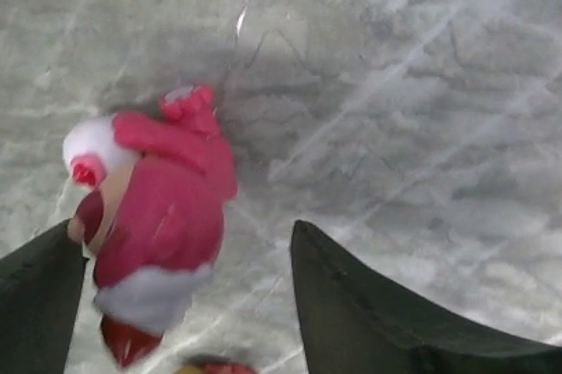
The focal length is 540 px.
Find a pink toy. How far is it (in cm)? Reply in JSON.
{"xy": [149, 221], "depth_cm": 11.5}
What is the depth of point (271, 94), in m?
0.147
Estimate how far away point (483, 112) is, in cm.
13.8
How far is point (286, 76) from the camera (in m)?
0.143
